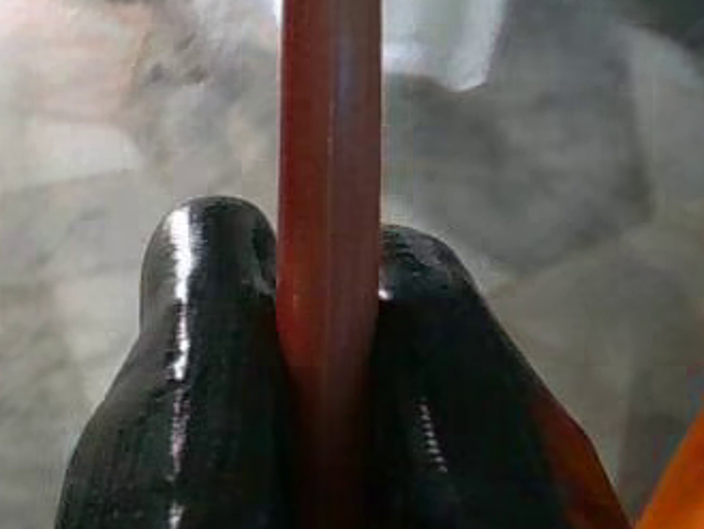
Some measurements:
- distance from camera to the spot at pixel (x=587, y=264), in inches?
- About 36.9 in.
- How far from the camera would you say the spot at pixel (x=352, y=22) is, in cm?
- About 6.7 cm.
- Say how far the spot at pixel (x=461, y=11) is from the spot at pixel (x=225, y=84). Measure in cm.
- About 27.8 cm.
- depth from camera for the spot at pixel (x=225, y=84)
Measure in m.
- About 0.993 m.
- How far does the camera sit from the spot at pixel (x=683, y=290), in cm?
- About 93.8 cm.
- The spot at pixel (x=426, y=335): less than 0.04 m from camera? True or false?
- False.
